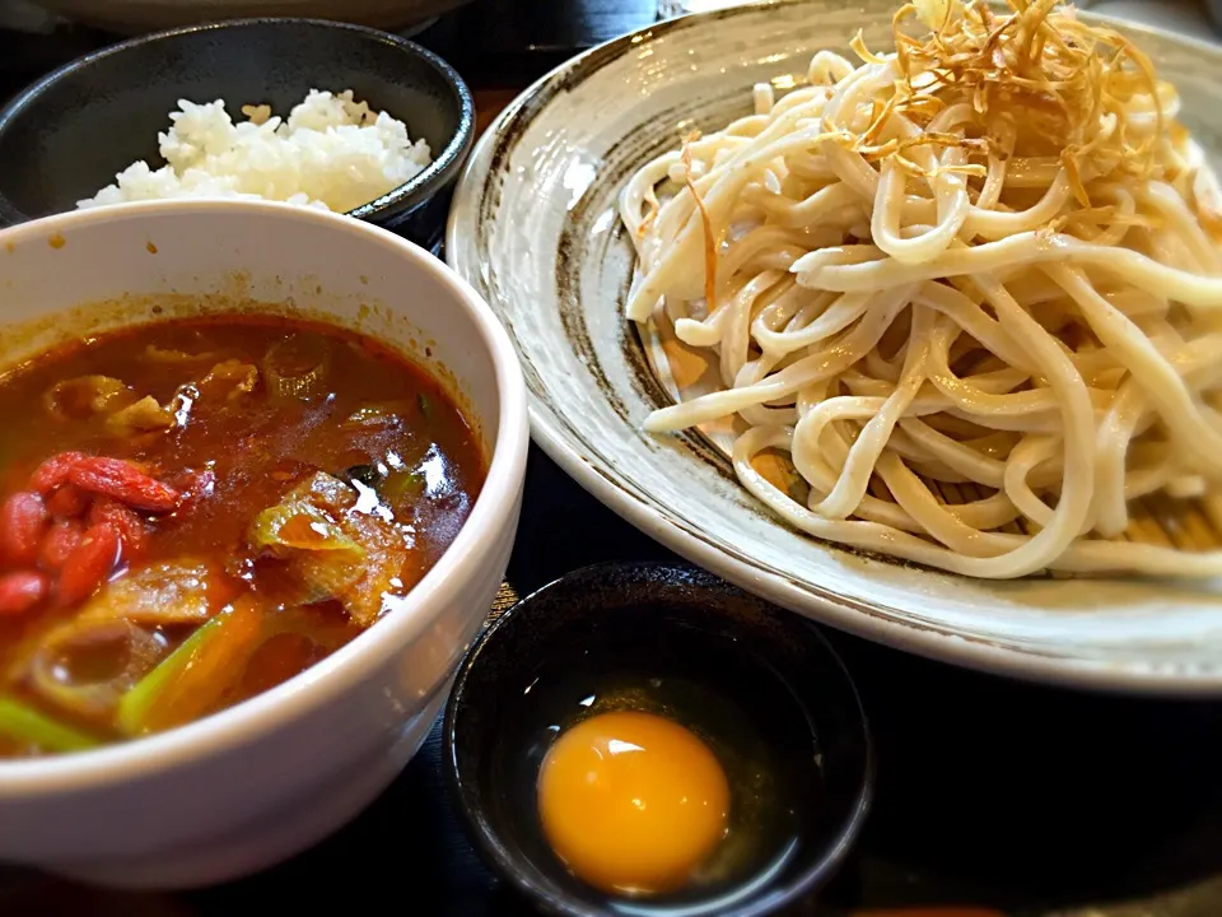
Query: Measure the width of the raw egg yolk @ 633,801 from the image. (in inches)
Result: Approximately 1.4 inches
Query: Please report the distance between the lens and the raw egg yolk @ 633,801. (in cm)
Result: Approximately 25.2 centimeters
